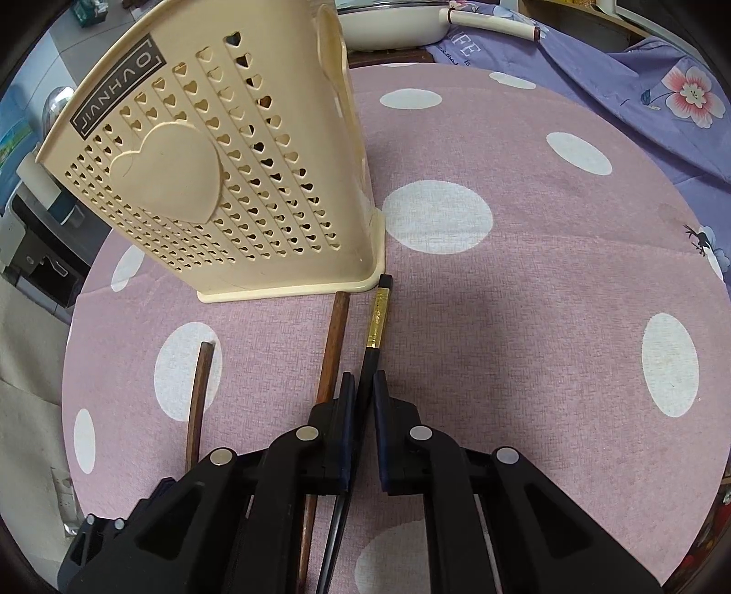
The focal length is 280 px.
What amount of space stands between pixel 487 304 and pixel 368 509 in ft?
0.38

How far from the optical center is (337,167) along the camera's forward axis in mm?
84

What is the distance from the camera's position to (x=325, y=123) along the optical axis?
2.67 inches

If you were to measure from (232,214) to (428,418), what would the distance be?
12.2 centimetres

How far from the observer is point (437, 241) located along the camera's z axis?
158mm

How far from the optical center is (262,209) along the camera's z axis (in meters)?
0.10

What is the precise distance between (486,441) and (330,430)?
7.2 centimetres

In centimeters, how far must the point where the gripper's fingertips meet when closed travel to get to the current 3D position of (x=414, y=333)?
3.4

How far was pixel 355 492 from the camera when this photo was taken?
10.7cm

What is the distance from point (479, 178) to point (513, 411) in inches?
6.16

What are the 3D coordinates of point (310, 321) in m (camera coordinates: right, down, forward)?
(-0.030, 0.008, 0.152)

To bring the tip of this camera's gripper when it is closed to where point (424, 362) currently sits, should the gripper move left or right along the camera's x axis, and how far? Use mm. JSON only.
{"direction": "right", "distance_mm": 27}

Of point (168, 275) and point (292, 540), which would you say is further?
point (168, 275)

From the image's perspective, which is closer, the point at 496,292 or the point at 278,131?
the point at 278,131

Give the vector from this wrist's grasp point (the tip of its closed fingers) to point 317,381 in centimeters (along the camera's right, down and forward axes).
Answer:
(-2.5, 0.0, 0.7)

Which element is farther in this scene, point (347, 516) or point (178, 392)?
point (178, 392)

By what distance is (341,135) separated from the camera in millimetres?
77

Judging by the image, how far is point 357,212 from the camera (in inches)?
4.29

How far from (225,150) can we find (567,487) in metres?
0.19

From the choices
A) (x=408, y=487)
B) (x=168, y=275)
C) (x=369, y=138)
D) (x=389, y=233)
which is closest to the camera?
(x=408, y=487)

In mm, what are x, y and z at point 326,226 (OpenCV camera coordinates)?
(-16, -33, 111)

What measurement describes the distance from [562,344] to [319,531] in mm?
152

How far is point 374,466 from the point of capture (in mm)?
112

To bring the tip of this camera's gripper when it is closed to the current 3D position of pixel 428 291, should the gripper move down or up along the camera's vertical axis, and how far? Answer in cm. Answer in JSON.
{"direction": "up", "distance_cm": 4.5}

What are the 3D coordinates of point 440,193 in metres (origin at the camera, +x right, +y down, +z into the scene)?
(0.051, -0.078, 0.175)

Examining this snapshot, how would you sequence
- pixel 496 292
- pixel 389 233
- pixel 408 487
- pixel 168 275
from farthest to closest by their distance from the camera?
pixel 168 275
pixel 389 233
pixel 496 292
pixel 408 487

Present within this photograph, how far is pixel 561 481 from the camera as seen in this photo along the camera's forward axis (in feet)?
0.29
